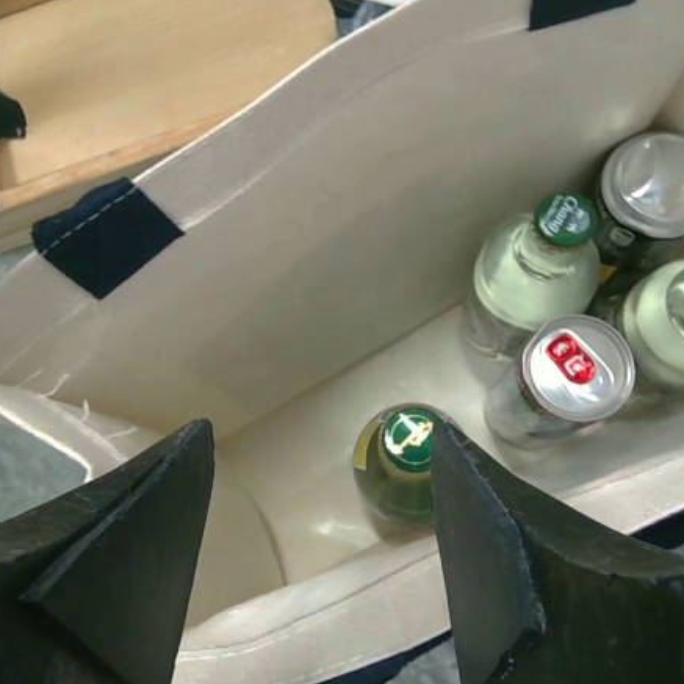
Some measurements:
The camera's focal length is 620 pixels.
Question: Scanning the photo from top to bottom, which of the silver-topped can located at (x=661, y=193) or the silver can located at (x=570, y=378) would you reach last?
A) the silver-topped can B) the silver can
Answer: B)

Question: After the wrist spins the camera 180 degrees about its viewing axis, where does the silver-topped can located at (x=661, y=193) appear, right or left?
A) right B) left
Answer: B)

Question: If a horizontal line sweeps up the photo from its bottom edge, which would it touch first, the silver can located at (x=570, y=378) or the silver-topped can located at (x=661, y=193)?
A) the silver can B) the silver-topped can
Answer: A)

